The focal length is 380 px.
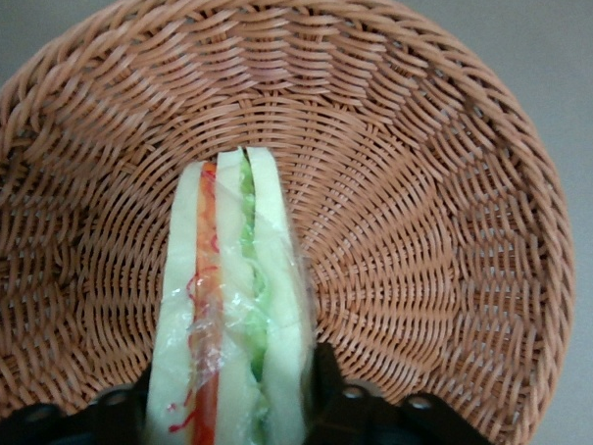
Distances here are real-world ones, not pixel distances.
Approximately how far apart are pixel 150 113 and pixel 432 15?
0.167 meters

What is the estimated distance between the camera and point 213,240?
0.458 ft

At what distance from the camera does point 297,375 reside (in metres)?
0.123

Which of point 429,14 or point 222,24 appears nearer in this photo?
point 222,24

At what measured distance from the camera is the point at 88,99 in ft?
0.560

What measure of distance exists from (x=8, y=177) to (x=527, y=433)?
272mm

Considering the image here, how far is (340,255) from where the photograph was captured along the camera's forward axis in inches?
8.41

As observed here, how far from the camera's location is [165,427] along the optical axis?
0.110 meters

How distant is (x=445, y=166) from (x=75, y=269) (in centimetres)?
20.8

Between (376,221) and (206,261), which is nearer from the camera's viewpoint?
(206,261)

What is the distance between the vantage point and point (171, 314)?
0.126 metres

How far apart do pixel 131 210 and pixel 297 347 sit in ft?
0.424

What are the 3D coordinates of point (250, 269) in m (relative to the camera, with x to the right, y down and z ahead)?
(-0.017, 0.017, 0.137)

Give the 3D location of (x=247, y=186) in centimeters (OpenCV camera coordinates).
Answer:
(-2.0, -1.4, 15.5)

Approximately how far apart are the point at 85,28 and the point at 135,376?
0.174 m

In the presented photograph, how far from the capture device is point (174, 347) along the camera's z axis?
0.121 m

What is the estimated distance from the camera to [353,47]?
176 mm

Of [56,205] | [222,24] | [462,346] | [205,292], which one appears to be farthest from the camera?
[462,346]

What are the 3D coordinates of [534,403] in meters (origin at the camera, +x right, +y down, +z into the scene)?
(0.117, 0.089, 0.183)

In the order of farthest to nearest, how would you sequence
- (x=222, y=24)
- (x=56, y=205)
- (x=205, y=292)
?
(x=56, y=205), (x=222, y=24), (x=205, y=292)

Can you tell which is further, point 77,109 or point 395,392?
point 395,392

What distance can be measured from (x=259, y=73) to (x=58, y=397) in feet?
0.641

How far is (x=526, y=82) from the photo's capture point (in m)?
0.226
